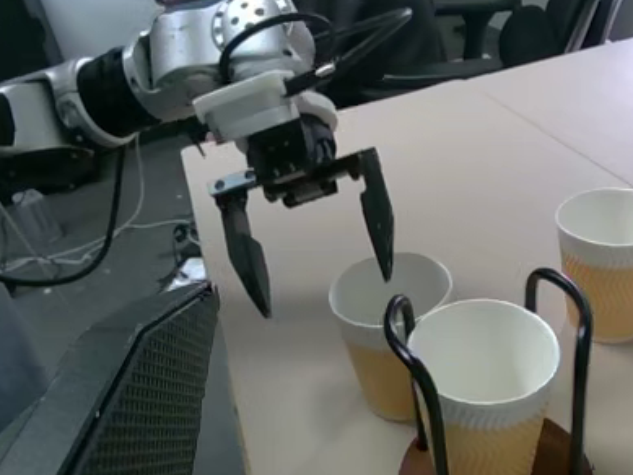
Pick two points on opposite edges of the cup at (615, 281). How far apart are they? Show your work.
Real size ≈ 10.1 cm
Edges: (615, 189), (615, 342)
Size in pixels = 342 - 189 = 153 px
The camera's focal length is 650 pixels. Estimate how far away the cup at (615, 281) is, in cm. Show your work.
Distance = focal length · real size / size in pixels = 650 · 10.1 / 153 = 42.9 cm
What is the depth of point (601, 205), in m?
0.43
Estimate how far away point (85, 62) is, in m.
0.45
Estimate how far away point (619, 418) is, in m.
0.37
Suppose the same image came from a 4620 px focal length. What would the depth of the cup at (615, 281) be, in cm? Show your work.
Distance = focal length · real size / size in pixels = 4620 · 10.1 / 153 = 305.0 cm
